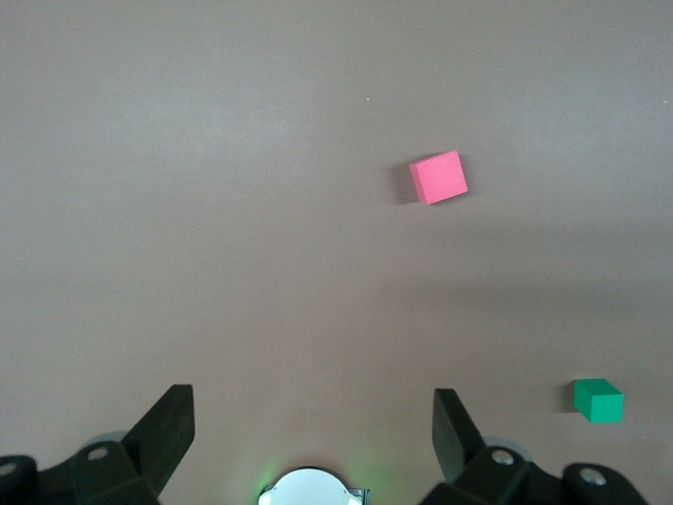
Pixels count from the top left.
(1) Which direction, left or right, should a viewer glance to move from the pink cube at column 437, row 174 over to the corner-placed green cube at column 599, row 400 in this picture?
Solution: Right.
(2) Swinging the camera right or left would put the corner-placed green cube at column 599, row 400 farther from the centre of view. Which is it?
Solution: Left.
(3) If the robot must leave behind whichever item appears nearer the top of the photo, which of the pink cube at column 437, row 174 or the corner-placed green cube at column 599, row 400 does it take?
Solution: The corner-placed green cube.
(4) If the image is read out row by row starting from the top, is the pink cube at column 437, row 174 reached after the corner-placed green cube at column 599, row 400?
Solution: No.
